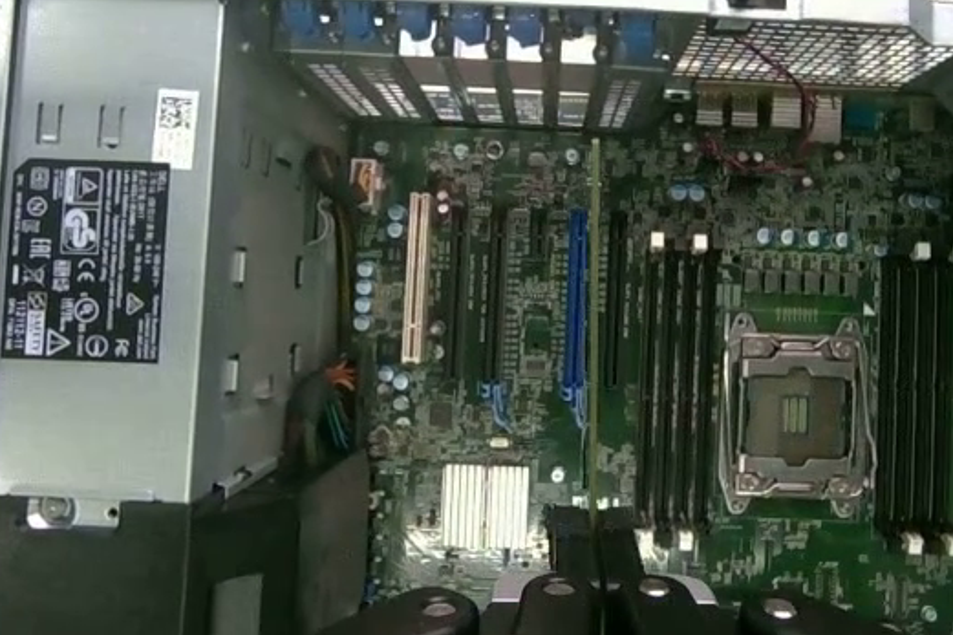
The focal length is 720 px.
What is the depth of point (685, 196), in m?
0.37
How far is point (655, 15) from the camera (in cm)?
25.8
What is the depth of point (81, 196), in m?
0.23
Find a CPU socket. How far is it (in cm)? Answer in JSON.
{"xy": [796, 405], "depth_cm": 37.1}
